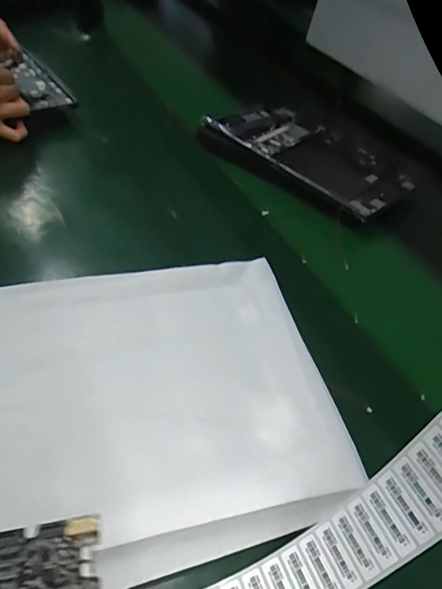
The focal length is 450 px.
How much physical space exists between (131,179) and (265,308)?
0.310m

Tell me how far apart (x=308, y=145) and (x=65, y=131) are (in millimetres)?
310

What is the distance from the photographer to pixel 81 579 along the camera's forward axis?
157 millimetres

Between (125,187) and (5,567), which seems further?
(125,187)

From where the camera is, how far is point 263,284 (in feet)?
1.232

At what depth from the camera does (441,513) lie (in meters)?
0.184

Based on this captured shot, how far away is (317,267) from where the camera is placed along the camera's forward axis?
0.436 m

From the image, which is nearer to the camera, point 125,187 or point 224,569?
point 224,569

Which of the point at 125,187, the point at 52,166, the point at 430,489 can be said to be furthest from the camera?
the point at 125,187

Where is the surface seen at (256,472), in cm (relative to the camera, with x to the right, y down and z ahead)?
(2.1, 10.7, 26.9)

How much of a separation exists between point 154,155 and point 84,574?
490mm

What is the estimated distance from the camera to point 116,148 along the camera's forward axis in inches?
21.09

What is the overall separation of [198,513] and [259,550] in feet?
0.127

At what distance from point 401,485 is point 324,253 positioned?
0.277 metres

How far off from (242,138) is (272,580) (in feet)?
1.571

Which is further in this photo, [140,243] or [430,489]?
[140,243]

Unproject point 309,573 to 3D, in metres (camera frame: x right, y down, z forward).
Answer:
(0.045, 0.142, 0.227)

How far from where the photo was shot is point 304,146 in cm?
57.3

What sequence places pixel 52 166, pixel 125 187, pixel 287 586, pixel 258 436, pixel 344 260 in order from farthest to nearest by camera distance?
1. pixel 125 187
2. pixel 52 166
3. pixel 344 260
4. pixel 258 436
5. pixel 287 586

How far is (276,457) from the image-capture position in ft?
0.909

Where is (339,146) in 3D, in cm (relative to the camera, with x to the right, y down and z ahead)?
(15.5, -19.4, 58.6)

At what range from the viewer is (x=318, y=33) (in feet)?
2.473

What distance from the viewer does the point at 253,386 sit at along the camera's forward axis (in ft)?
1.016
